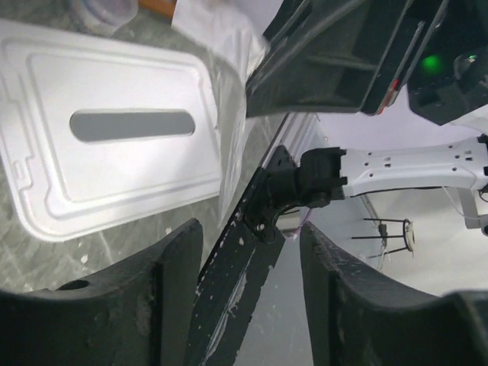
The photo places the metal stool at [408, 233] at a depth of 80 centimeters.
